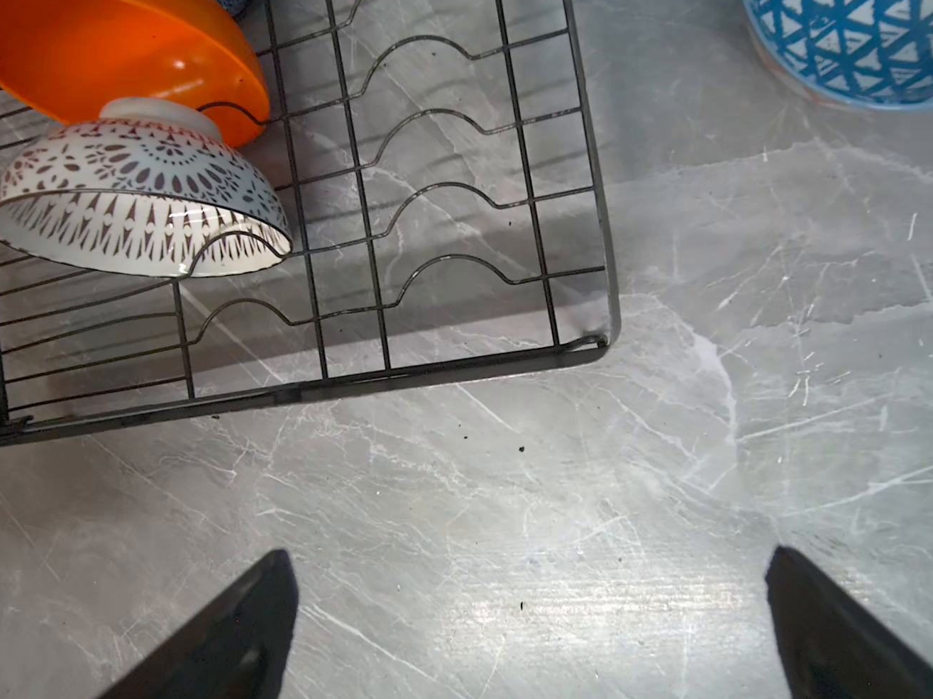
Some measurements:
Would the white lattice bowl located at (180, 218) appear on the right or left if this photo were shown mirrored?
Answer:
Right
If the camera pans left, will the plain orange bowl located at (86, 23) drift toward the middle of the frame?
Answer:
Yes
